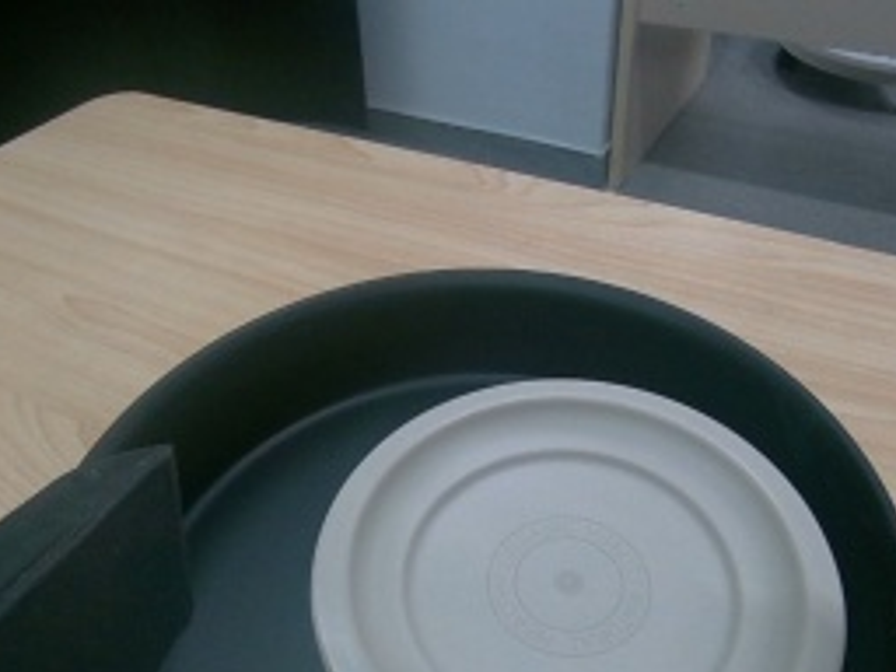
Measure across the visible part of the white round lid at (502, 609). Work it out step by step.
True span ≈ 7.5 cm
Edges: (316, 609), (841, 609)
Apparent span = 841 − 316 = 525 px
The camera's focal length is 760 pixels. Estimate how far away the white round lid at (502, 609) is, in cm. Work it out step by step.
Distance = focal length × true span / apparent span = 760 × 7.5 / 525 = 10.9 cm
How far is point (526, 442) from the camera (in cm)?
13.6
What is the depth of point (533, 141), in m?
1.548
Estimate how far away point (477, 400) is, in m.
0.138
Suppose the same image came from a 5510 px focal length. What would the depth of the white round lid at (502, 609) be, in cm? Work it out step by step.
Distance = focal length × true span / apparent span = 5510 × 7.5 / 525 = 78.7 cm
